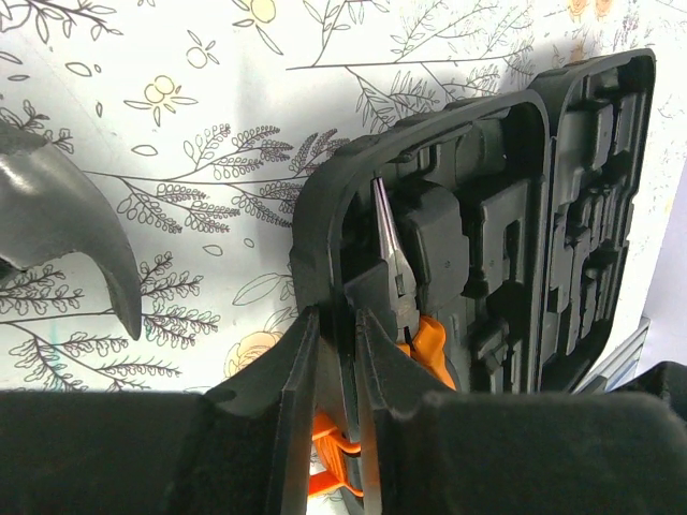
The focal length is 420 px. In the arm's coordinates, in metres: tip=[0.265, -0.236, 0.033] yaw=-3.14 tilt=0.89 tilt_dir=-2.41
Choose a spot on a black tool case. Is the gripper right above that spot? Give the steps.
Black tool case: pixel (511, 188)
Spot straight below the gripper: (296, 295)
Gap right in the picture: about 0.104 m
Gap up in the picture: about 0.036 m
Picture right, in the arm's axes = (cos(yaw), sin(yaw)) = (cos(-3.14), sin(-3.14)) = (-1.000, -0.002)
Picture up, in the arm's axes = (-sin(yaw), cos(yaw)) = (0.002, -1.000)
Move = gap right * picture right + gap up * picture up = 0.104 * (-1.000, -0.002) + 0.036 * (0.002, -1.000) = (-0.104, -0.036) m
New position = tip + move = (0.265, -0.236) + (-0.104, -0.036) = (0.161, -0.272) m
Length of the move = sqrt((-0.104)^2 + (-0.036)^2) = 0.110 m
Lined up (within 0.02 m)? 0.110 >= 0.02, so no
